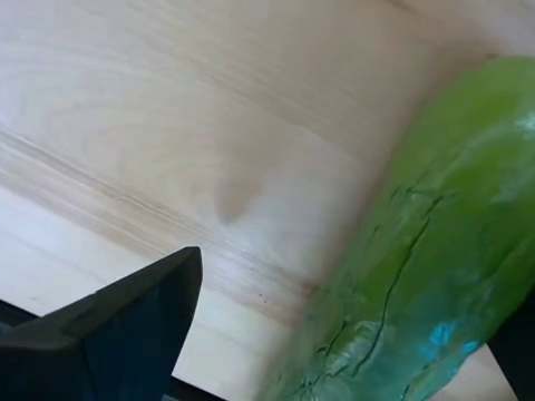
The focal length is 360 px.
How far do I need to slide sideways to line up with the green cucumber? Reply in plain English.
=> 0.016 m to the right, roughly.
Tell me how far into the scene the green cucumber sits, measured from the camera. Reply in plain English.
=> Roughly 0.070 m from the viewpoint.
